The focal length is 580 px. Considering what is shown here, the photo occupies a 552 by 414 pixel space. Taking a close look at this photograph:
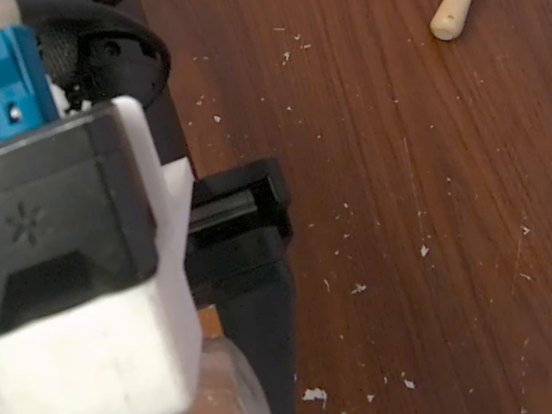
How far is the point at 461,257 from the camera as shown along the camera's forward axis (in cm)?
41.5

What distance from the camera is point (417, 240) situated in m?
0.415

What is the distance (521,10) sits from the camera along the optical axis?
0.501 metres

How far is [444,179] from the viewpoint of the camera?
43.6 centimetres

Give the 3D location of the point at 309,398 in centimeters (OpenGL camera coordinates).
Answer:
(1.6, -10.6, -36.8)

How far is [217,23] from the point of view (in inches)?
18.40

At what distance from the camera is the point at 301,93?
450 mm

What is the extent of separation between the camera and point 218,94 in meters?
0.443

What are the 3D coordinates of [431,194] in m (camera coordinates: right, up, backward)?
(0.100, 0.009, -0.430)

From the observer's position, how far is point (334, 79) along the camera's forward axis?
1.503 ft

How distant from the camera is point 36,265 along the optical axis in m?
0.075
